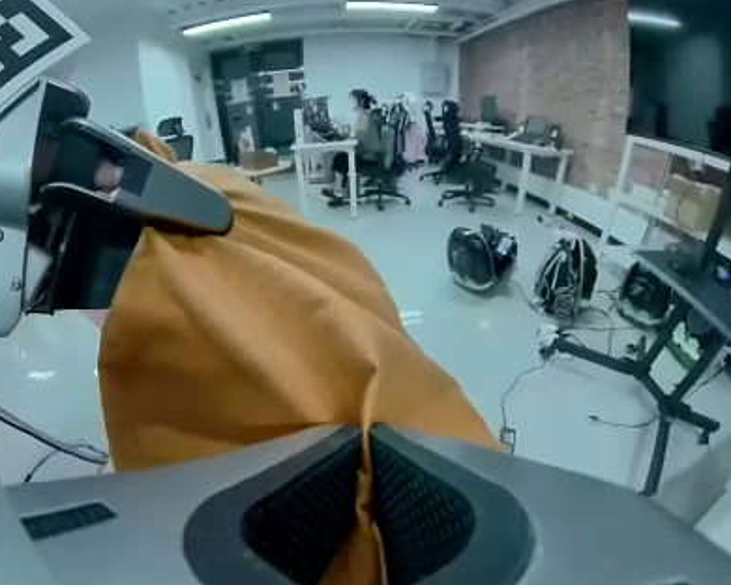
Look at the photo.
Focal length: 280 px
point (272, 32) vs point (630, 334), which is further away Point (272, 32)
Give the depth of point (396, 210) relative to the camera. About 9.6ft
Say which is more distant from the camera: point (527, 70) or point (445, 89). Point (445, 89)
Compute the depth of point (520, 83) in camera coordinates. About 9.8ft
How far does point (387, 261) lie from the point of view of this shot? About 6.6ft
